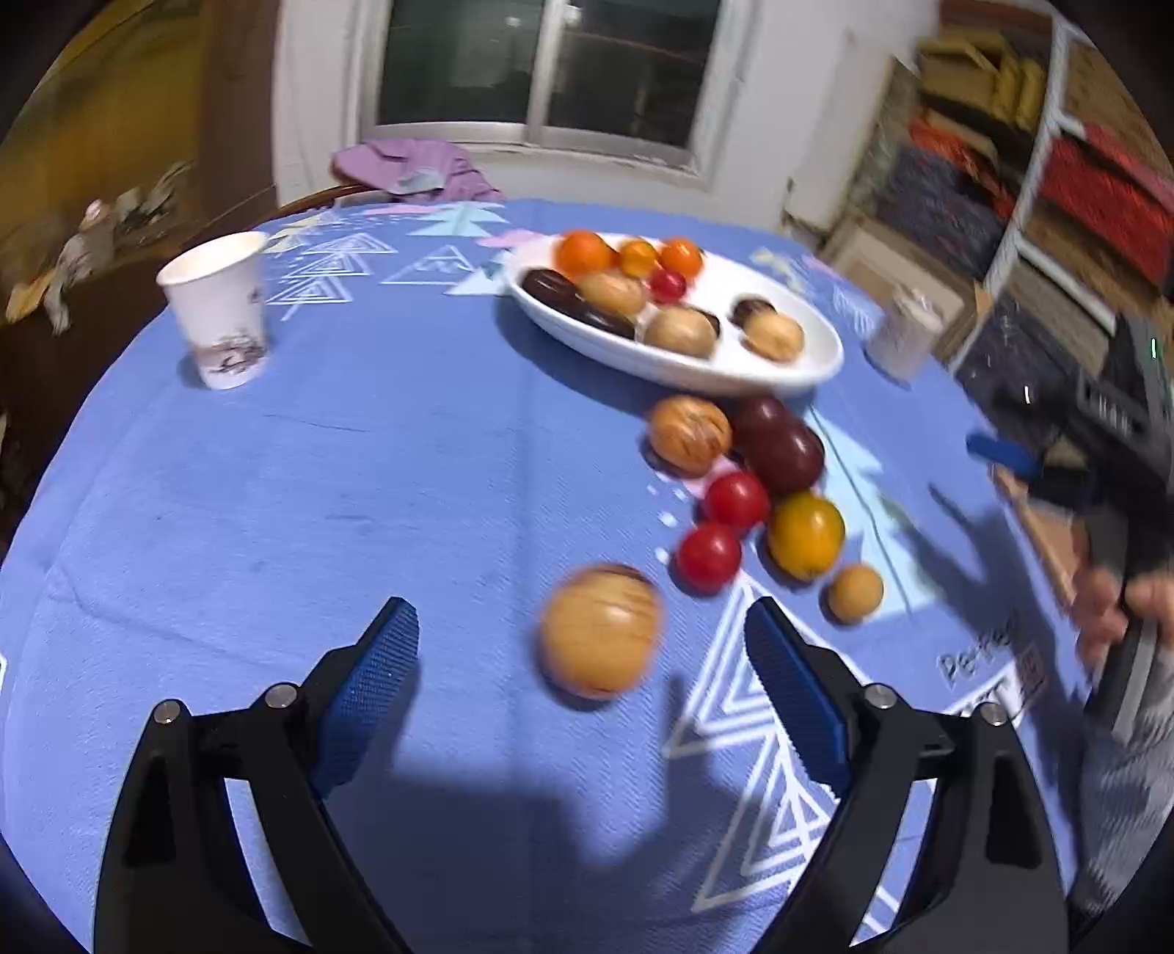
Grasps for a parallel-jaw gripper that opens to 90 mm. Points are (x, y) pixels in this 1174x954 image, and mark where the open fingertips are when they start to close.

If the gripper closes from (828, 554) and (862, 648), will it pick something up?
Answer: No

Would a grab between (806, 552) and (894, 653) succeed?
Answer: No

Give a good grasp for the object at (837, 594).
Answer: [[840, 656], [849, 553]]

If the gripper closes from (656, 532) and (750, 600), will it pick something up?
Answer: Yes

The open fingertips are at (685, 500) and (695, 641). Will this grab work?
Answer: No

